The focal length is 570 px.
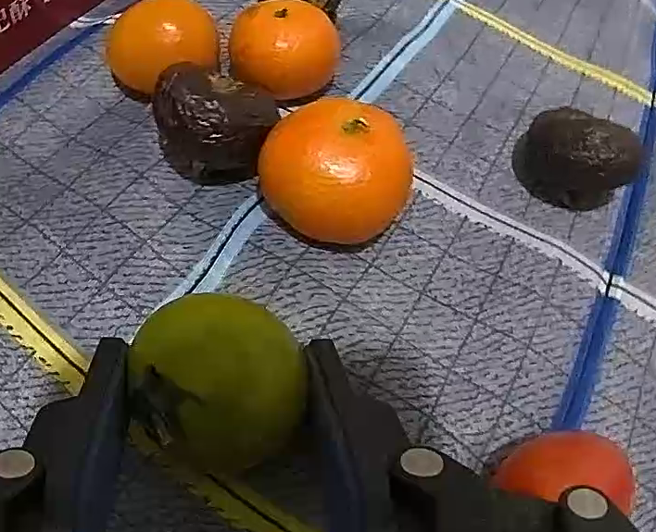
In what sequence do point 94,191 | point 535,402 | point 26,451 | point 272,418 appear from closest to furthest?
1. point 26,451
2. point 272,418
3. point 535,402
4. point 94,191

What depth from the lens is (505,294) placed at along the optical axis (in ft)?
0.504

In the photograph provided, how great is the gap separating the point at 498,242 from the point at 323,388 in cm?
8.4

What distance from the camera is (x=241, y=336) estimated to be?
0.346ft

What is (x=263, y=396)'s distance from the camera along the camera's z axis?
102 millimetres

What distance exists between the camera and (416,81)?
0.665ft

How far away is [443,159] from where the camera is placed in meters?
0.181

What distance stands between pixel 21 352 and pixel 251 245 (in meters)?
0.067

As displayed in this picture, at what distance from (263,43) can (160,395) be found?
0.392 ft

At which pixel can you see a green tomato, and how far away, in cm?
(220, 378), 10.0 cm

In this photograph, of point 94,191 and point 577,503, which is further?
point 94,191

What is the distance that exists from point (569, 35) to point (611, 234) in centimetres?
12.1

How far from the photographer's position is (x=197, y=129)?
5.78 inches

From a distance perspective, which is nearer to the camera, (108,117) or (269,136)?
(269,136)

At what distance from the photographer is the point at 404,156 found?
0.144 m

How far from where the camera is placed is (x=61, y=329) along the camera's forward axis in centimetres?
13.1

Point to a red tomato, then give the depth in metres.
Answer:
(562, 466), 0.102 metres

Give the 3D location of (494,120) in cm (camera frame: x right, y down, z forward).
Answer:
(6.1, -5.0, 19.5)

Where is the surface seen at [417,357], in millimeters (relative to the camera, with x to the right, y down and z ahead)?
(23, 23, 140)
